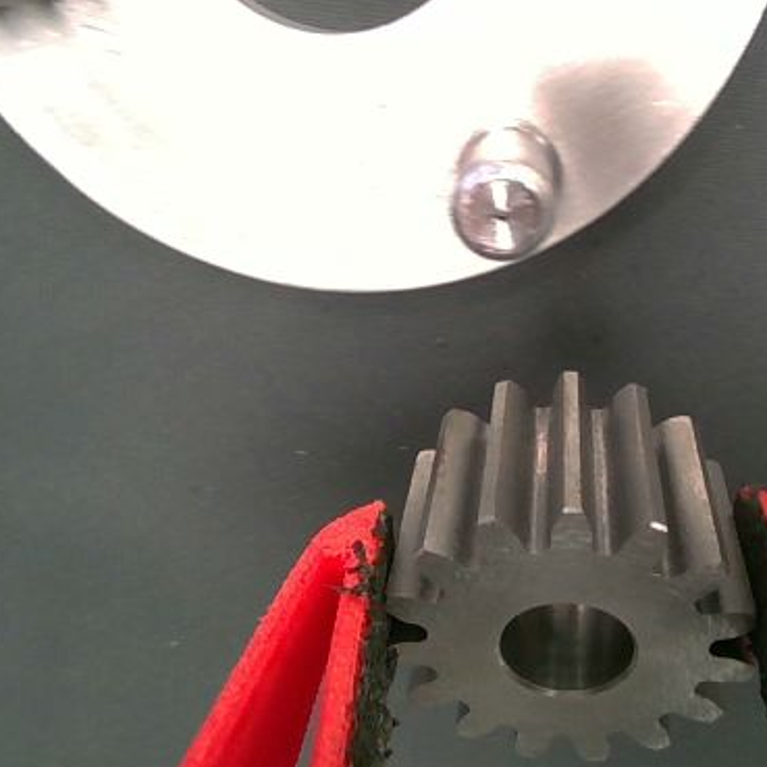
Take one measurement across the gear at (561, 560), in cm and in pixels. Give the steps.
Physical span ≈ 4.3 cm
Endpoints: (531, 409), (601, 757)
Span in pixels = √((601 - 531)² + (757 - 409)²) = 355 px
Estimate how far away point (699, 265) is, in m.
0.135
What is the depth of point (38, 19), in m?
0.119
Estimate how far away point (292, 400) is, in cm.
15.2
